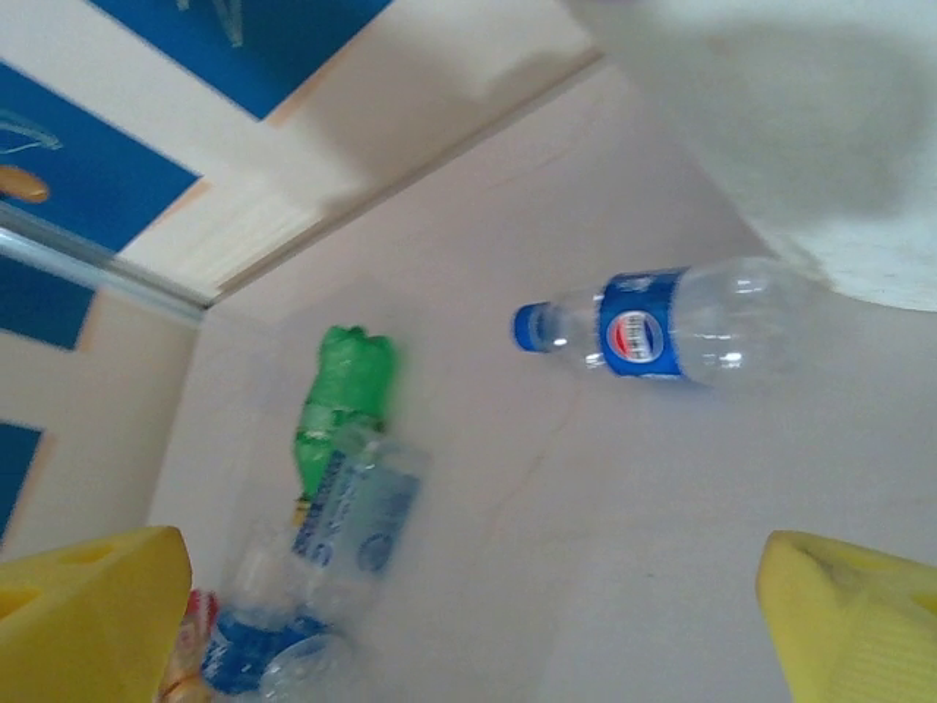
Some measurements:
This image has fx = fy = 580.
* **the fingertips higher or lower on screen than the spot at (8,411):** Lower
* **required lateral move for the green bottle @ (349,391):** Left
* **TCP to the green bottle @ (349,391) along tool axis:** 31.6 cm
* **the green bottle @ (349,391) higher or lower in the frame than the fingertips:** Higher
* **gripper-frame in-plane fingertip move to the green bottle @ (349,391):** Left: 9.5 cm and down: 15.7 cm
